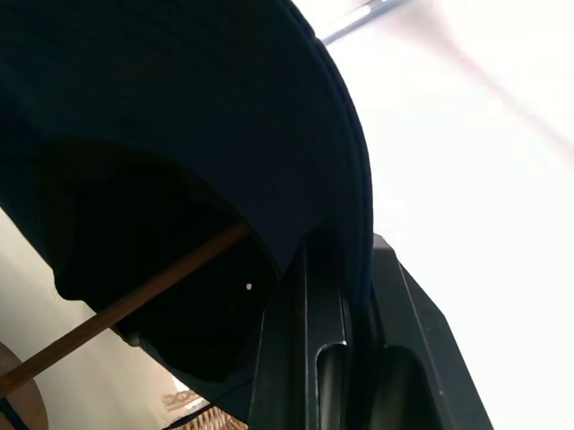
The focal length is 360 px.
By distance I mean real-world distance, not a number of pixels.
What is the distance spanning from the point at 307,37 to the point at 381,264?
4.7cm

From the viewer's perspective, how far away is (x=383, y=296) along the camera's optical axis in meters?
0.066

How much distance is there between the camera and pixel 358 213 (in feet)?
0.232

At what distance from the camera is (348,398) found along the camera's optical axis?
6.4 cm

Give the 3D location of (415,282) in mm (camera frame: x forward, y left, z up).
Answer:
(68, -26, -13)

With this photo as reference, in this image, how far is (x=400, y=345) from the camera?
0.196ft

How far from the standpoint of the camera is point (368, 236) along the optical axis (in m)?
0.070

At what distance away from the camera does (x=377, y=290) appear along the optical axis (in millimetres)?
66

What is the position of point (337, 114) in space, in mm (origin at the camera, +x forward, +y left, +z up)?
(68, -11, 19)

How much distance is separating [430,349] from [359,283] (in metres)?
0.016

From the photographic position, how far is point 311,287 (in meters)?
0.068

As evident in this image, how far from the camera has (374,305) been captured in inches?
2.57

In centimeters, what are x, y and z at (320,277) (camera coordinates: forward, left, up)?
(6.9, -0.7, -1.2)

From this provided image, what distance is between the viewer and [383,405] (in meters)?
0.063
